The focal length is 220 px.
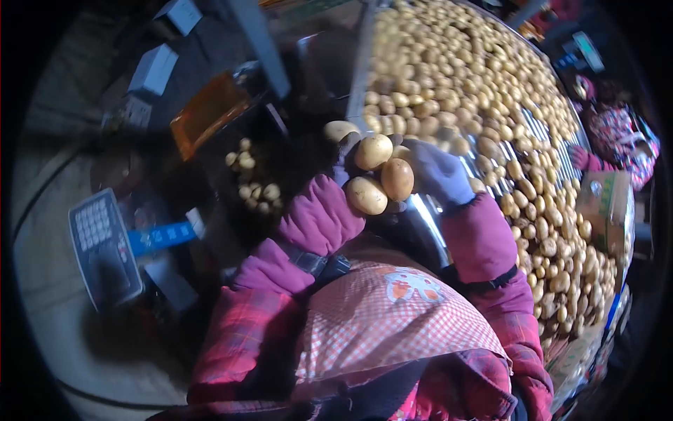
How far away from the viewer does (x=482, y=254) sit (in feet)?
0.777

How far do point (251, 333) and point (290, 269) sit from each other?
0.381 feet

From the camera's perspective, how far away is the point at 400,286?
21.6 centimetres

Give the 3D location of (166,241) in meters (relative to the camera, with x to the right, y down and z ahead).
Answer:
(-0.517, 0.080, 0.484)

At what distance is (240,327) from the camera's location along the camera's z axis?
6.94 inches

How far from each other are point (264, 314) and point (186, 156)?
66.5 cm

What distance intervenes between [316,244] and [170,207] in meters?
1.462

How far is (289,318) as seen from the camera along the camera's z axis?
22.4cm

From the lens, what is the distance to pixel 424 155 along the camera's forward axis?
0.876ft

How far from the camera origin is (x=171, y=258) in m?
1.316

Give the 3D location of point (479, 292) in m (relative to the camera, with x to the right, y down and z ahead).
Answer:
(0.212, 0.117, 0.262)

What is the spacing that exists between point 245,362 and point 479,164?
0.576m

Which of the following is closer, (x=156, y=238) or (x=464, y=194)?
(x=464, y=194)

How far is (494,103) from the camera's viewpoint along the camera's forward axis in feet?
1.321

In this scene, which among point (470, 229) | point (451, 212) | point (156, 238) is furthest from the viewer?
point (156, 238)

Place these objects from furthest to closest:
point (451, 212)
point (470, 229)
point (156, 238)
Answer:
point (156, 238) > point (451, 212) > point (470, 229)

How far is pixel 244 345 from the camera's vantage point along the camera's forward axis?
0.156 metres

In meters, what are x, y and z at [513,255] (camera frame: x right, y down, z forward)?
(0.253, 0.060, 0.236)

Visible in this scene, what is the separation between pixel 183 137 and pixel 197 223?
33.0 centimetres

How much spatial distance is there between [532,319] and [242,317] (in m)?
0.373

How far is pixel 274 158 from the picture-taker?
0.792 meters
